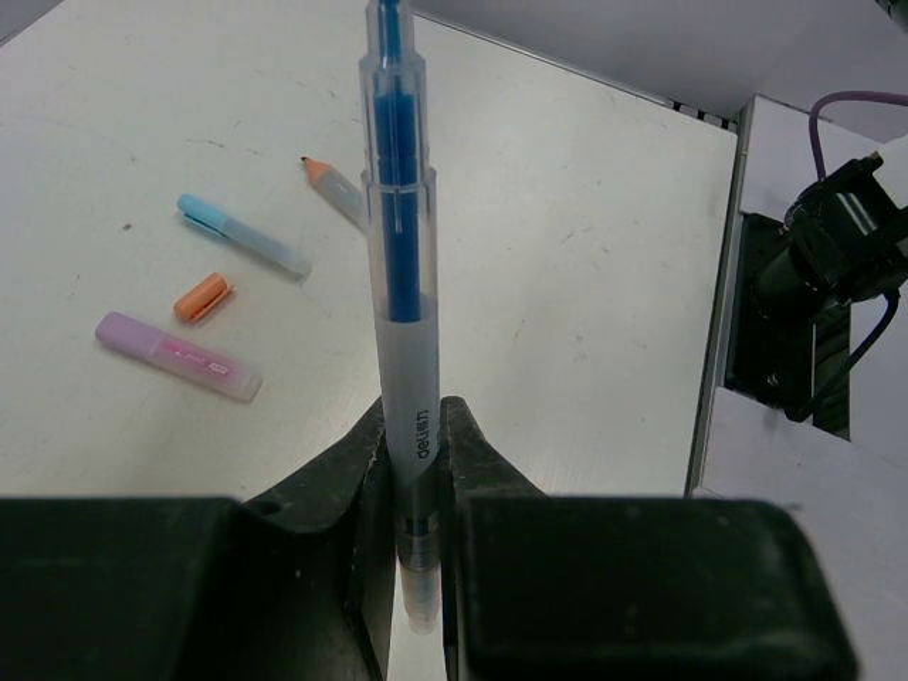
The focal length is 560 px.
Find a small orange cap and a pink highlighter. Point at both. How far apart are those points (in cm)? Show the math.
Small orange cap: at (200, 301), depth ≈ 40.7 cm
Pink highlighter: at (124, 334), depth ≈ 38.8 cm
Gap in the image plane ≈ 5.2 cm
Depth gap = 40.7 - 38.8 = 1.9 cm
Distance = √(gap in the image plane² + depth gap²) = √(5.2² + 1.9²) = 5.5 cm
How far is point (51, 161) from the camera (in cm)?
46.4
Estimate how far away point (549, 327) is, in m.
0.460
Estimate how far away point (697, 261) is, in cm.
51.7
